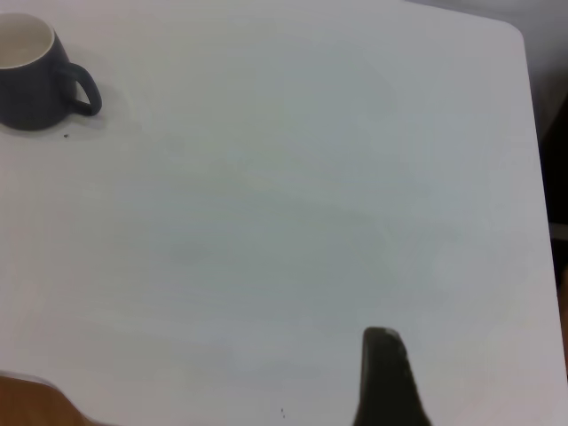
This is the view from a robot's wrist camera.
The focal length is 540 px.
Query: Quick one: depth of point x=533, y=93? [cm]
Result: 86.5 centimeters
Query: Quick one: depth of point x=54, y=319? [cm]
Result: 47.0 centimeters
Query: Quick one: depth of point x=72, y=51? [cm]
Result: 63.0 centimeters
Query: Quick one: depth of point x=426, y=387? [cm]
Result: 47.3 centimeters
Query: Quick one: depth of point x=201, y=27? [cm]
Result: 67.2 centimeters
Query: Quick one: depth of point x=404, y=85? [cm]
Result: 65.7 centimeters
